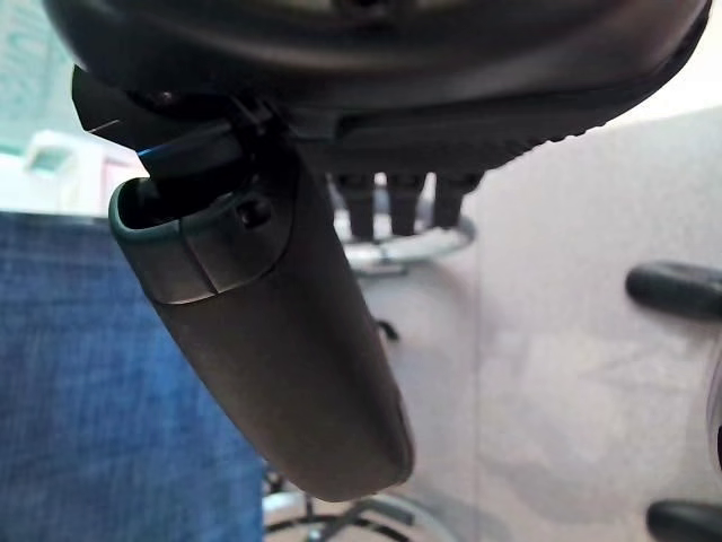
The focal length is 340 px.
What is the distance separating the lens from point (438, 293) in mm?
671

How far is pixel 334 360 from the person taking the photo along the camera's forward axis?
3.02 inches

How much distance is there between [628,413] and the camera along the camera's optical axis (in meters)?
0.516

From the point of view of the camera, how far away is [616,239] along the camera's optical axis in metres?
0.529

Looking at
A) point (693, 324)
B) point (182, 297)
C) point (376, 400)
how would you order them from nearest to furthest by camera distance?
point (182, 297)
point (376, 400)
point (693, 324)

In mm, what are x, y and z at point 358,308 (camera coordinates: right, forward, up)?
(0, 80, -7)

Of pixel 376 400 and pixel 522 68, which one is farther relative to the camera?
pixel 376 400

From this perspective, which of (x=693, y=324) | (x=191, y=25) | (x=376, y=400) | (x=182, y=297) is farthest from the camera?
(x=693, y=324)

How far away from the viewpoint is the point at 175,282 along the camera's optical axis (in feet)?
0.200

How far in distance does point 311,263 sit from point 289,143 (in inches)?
0.91

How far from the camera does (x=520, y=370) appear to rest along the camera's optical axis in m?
0.594

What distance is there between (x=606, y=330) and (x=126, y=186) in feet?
2.116

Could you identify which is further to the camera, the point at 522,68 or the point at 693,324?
the point at 693,324

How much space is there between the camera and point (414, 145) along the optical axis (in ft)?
0.225

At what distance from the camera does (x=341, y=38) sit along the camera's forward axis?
4.4cm

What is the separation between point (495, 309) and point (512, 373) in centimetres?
11.4

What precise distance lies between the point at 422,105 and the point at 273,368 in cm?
5.7

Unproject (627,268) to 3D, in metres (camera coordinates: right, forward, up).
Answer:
(0.412, 0.521, 0.019)

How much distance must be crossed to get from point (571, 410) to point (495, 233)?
0.322 metres

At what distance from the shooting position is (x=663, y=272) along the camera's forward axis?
492mm

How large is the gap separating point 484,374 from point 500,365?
0.034 meters

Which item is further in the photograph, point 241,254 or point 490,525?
point 490,525

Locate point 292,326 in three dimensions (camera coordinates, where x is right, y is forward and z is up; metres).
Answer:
(-0.014, 0.069, -0.009)
